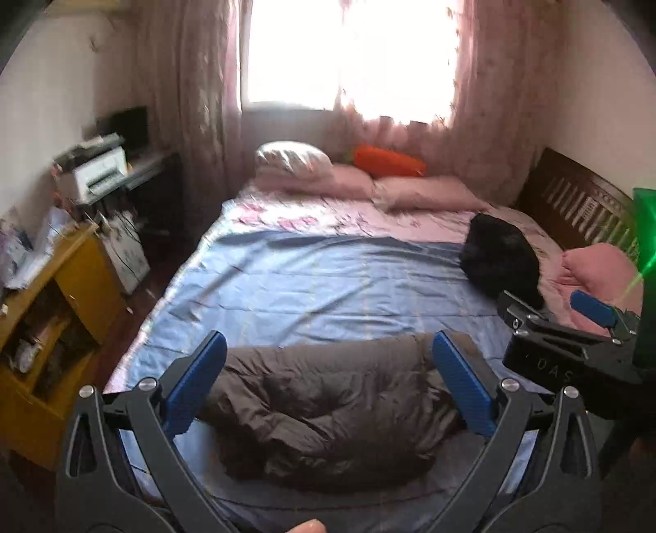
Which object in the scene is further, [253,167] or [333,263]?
[253,167]

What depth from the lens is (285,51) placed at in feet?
3.93

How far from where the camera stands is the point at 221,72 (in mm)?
1141

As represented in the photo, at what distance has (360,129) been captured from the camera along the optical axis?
1.43 meters

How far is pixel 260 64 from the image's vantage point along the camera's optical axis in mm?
1258

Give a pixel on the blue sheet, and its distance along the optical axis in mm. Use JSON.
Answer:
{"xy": [328, 287], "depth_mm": 762}

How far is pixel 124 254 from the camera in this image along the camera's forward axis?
116.7 cm

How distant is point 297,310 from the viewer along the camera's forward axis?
679mm

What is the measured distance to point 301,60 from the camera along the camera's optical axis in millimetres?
1226

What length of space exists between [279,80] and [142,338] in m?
1.63

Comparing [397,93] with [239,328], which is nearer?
[239,328]

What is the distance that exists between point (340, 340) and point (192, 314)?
1.357 feet

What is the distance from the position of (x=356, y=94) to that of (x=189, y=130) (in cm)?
111.5

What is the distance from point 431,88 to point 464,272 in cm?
120.9

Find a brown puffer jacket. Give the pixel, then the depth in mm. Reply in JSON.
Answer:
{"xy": [328, 406], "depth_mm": 363}

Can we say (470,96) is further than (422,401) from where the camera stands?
Yes

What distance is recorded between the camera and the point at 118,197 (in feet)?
3.55

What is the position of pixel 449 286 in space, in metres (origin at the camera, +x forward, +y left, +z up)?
(0.804, -0.419, -0.085)

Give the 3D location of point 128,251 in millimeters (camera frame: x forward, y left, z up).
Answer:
(1203, 1244, 67)
